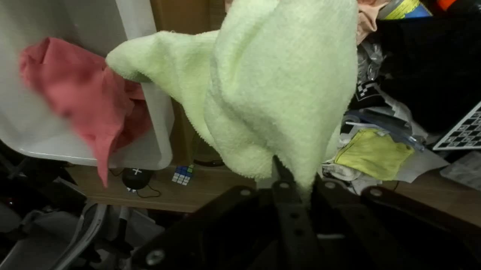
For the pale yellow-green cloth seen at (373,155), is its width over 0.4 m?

No.

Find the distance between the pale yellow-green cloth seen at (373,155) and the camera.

About 0.762 m.

